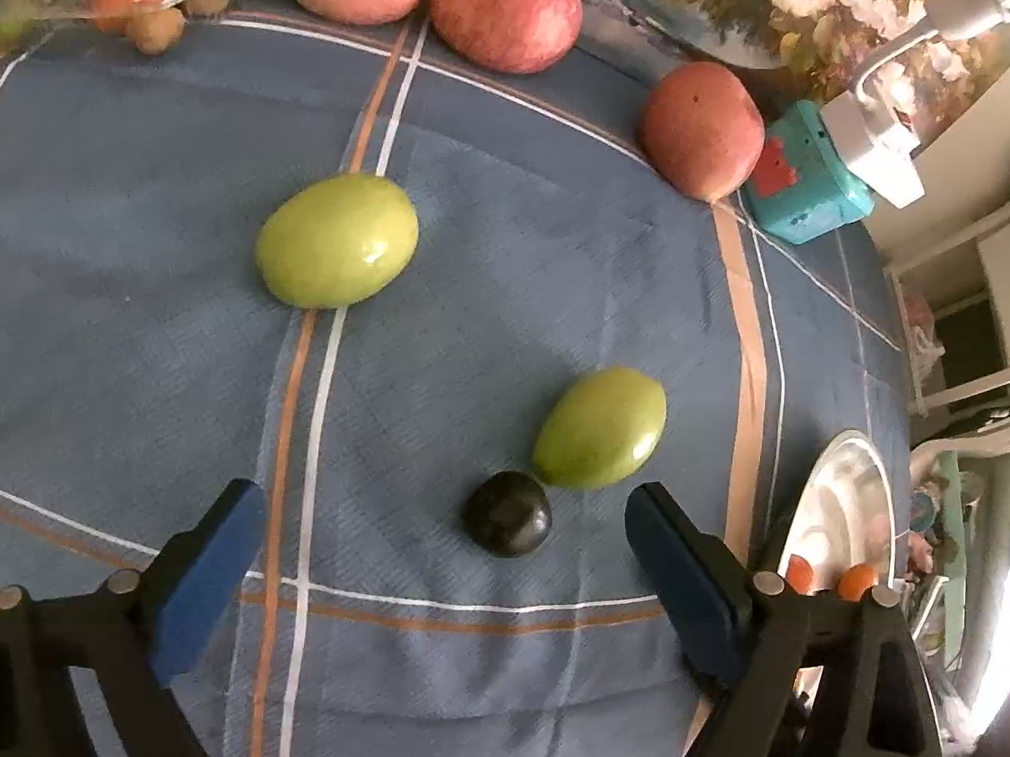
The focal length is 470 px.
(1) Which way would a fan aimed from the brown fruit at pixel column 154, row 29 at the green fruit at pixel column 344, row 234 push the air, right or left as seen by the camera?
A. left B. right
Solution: B.
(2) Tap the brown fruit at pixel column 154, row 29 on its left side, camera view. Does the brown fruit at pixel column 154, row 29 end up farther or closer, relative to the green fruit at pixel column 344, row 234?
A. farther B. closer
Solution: B.
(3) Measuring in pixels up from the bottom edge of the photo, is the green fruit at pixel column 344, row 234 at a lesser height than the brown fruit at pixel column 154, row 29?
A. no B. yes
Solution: B.
